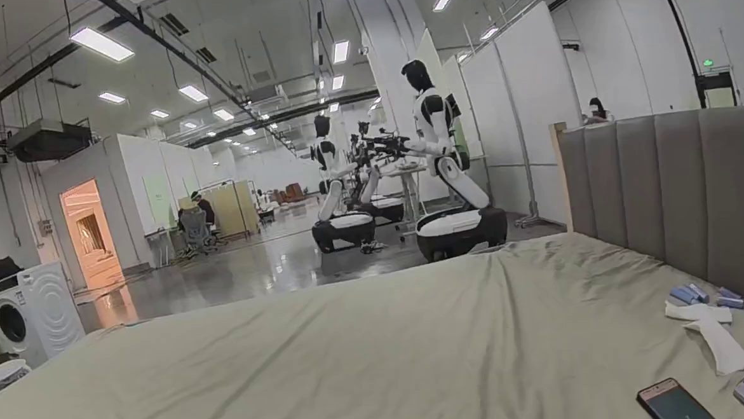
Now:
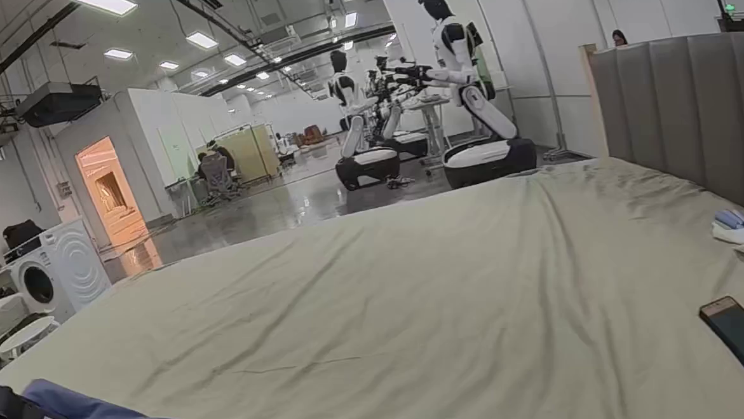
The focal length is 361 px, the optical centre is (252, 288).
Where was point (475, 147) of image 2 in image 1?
[447, 216]
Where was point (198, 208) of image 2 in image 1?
[176, 259]
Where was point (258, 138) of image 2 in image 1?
[239, 194]
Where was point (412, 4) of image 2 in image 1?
[395, 73]
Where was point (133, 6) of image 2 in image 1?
[130, 53]
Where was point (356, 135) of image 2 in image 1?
[334, 199]
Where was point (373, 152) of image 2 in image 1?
[350, 216]
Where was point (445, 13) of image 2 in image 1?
[426, 85]
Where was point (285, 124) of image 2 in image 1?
[267, 180]
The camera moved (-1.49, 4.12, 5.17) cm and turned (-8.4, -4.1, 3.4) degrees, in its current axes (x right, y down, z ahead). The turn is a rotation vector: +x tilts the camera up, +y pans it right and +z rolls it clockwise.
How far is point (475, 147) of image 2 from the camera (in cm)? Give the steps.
In image 1: (447, 216)
Lens distortion: too large to triangulate
Estimated depth ≈ 217.8 cm
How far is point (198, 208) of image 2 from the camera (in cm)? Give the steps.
In image 1: (176, 259)
Lens distortion: small
Corrected for the turn = (176, 259) rotated by (8.4, 4.1, -3.4) degrees = (198, 209)
Parallax in y = 209 - 208 = 1 px, too small to triangulate
Estimated depth ≈ 760.4 cm
